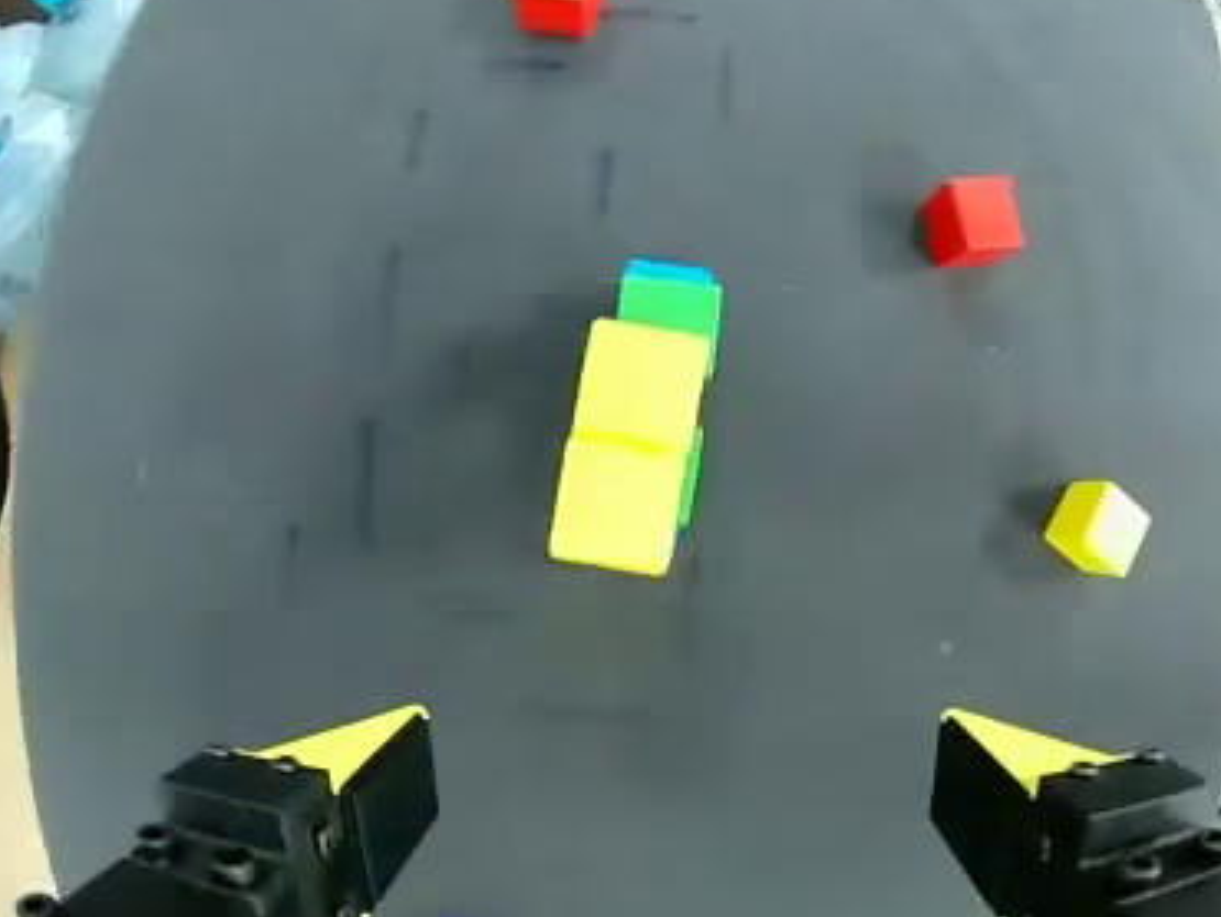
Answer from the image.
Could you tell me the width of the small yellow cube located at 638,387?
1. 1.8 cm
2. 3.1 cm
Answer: 2
